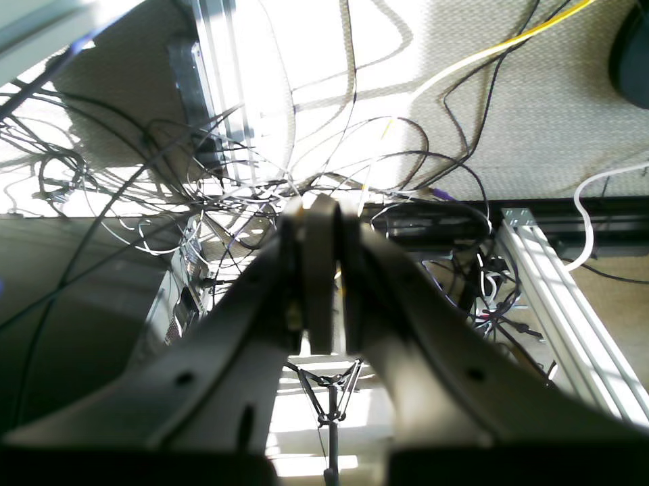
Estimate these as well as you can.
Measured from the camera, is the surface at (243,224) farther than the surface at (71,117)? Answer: yes
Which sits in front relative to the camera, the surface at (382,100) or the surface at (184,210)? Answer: the surface at (382,100)
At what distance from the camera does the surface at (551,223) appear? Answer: 722 millimeters
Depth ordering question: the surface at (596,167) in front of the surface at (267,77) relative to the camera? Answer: no
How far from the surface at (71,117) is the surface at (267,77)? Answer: 344 millimeters
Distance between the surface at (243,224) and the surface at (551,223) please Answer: 625 millimeters
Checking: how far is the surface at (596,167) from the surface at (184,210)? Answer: 799 millimeters
